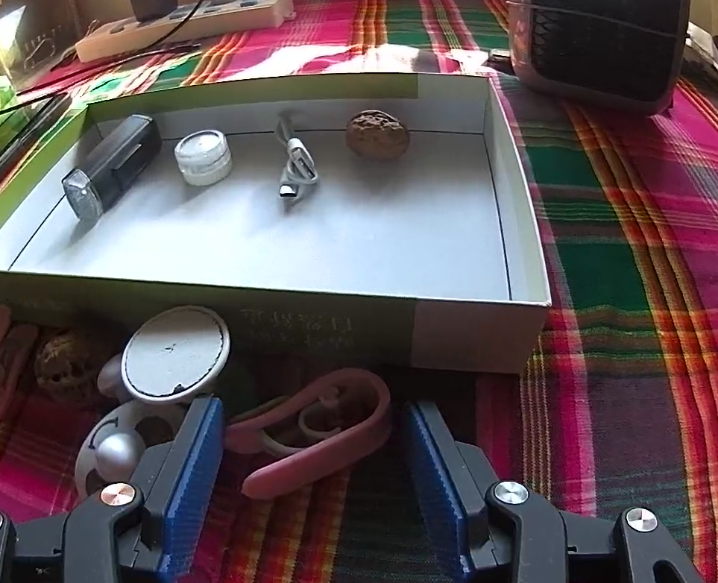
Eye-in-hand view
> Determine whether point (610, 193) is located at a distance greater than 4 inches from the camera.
yes
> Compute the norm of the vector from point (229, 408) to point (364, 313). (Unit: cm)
About 5.0 centimeters.
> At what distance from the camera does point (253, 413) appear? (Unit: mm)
Looks like 125 millimeters.
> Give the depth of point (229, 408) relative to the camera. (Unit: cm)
Close to 13.1 centimeters.
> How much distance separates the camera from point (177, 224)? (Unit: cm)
Its depth is about 20.0 centimeters.
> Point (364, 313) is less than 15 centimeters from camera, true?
yes
